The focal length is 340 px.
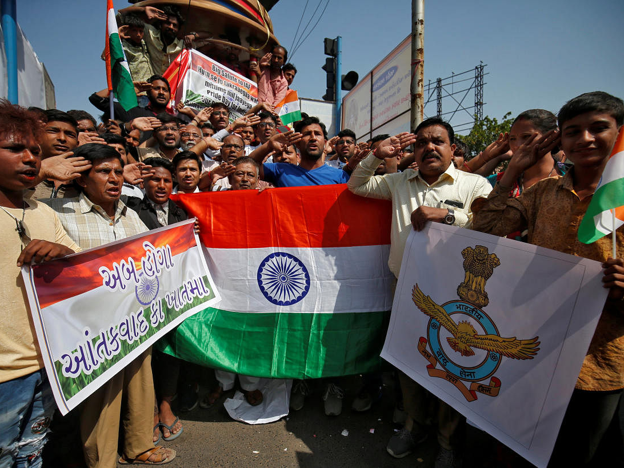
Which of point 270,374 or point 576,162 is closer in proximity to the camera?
point 576,162

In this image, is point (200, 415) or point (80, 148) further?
point (200, 415)

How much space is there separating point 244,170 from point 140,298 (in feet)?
5.22

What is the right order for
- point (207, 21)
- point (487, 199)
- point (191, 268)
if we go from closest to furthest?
point (487, 199)
point (191, 268)
point (207, 21)

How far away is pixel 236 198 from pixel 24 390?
194 centimetres

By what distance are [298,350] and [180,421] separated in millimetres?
1212

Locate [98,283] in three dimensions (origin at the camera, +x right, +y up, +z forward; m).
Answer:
(-1.33, -0.31, 2.06)

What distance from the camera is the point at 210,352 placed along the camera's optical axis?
2878 mm

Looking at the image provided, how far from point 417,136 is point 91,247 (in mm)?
2373

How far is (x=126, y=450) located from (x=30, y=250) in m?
1.68

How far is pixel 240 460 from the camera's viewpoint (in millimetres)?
2448

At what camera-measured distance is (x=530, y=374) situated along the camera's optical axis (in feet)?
5.74

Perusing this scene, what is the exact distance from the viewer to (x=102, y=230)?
228 cm

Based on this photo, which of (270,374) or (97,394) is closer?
(97,394)

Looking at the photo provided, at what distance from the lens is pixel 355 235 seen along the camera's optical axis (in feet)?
9.43

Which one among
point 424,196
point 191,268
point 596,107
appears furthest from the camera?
point 191,268

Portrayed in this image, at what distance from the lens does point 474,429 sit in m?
2.79

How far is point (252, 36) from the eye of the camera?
945 centimetres

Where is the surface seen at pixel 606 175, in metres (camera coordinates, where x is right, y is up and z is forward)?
(1.21, 0.24, 1.44)

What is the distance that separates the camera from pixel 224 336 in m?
2.95

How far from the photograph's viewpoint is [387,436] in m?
2.75

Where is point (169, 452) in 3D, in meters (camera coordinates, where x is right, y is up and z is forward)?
(-1.06, -1.62, 2.47)

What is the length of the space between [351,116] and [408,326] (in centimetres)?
716
